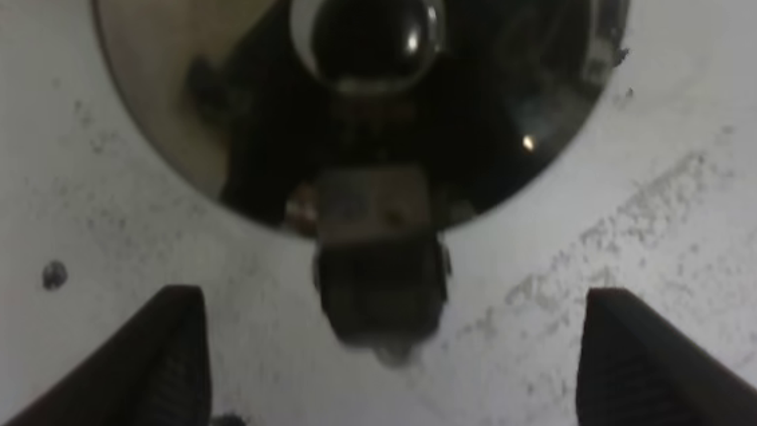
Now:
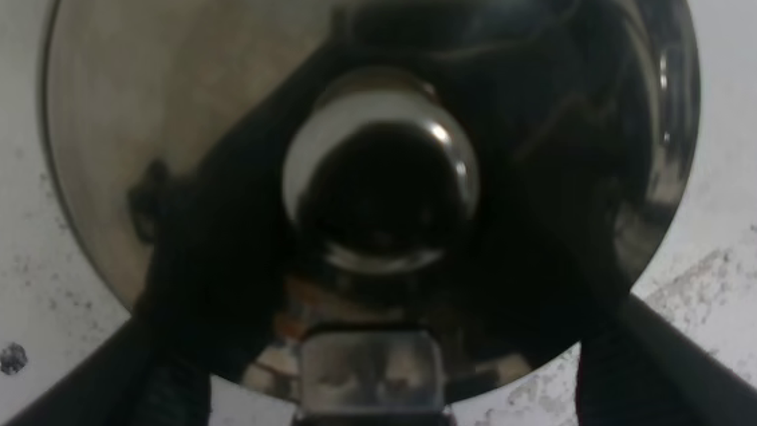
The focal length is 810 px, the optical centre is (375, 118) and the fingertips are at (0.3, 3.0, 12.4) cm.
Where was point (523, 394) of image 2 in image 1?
[520, 293]
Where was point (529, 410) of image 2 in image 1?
[526, 307]
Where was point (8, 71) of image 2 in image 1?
[46, 7]
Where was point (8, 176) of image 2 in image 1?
[46, 105]
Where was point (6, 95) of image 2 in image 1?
[44, 30]
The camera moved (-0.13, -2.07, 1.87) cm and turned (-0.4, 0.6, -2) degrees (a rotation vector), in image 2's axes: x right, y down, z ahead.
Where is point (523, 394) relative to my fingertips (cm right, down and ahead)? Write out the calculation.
Match in image 1: (520, 293)
Lens distortion: small
Without the rotation = (520, 293) rotated by (0.4, -0.6, 2) degrees = (505, 292)
Disparity in y = 292 − 394 = -102 px
Pixels from centre = 292 − 118 = 174 px
Depth = (focal length × move down − pixels from centre × move ahead) / disparity = (810 × (-2.07) − 174 × 1.87) / (-102) = (-1676.7 − 325.38) / (-102) = -2002.08 / (-102) = 19.6 cm
Right of the camera = (x − centre x) × depth / focal length = (523 − 375) × 19.6 / 810 = 3.6 cm
Down from the camera = (y − centre y) × depth / focal length = (394 − 118) × 19.6 / 810 = 6.7 cm
Offset = (right, down, depth) − fingertips = (3.6, 6.7, 19.6) − (0.3, 3.0, 12.4) = (3.3, 3.7, 7.2) cm
Between the fingers? no
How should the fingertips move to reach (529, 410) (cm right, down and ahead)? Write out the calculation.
Match in image 1: (526, 307)
Lens distortion: small
Without the rotation = (526, 307) rotated by (0.4, -0.6, 2) degrees = (510, 306)
Disparity in y = 306 − 410 = -104 px
Pixels from centre = 306 − 118 = 188 px
Depth = (focal length × move down − pixels from centre × move ahead) / disparity = (810 × (-2.07) − 188 × 1.87) / (-104) = (-1676.7 − 351.56) / (-104) = -2028.26 / (-104) = 19.5 cm
Right of the camera = (x − centre x) × depth / focal length = (529 − 375) × 19.5 / 810 = 3.7 cm
Down from the camera = (y − centre y) × depth / focal length = (410 − 118) × 19.5 / 810 = 7.0 cm
Offset = (right, down, depth) − fingertips = (3.7, 7.0, 19.5) − (0.3, 3.0, 12.4) = (3.4, 4.0, 7.1) cm
Between the fingers? no
